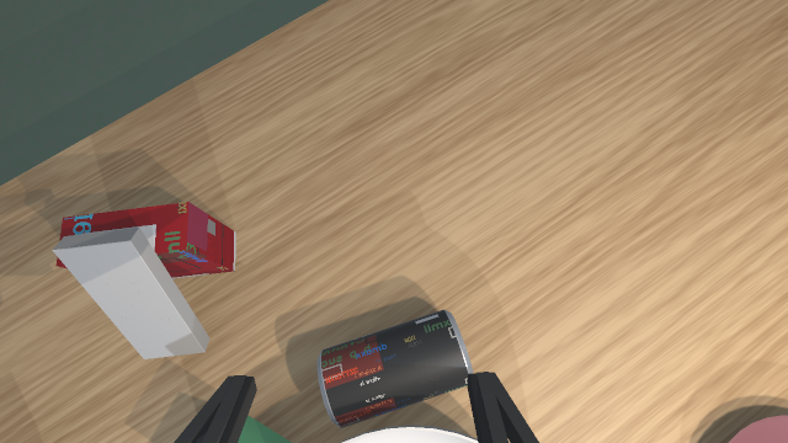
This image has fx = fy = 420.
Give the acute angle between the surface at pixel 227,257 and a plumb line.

~0°

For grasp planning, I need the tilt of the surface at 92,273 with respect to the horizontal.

~56°

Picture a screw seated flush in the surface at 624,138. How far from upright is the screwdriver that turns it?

~0°

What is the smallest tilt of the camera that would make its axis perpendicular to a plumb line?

~72°

